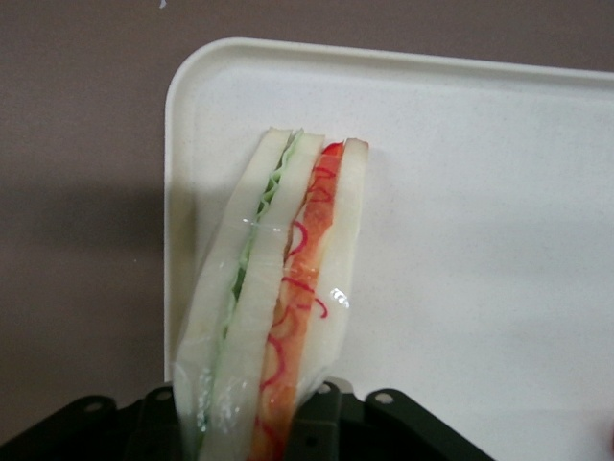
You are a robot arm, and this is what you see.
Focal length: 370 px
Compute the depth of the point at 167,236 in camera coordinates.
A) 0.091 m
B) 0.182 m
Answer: B
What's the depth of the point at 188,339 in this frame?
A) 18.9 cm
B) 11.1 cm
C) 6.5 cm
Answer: B
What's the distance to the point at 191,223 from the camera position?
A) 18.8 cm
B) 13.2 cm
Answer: A
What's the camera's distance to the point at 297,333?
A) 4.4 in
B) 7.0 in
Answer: A
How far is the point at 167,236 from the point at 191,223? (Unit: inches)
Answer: 0.5 in
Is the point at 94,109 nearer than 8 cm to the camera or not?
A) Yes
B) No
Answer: B
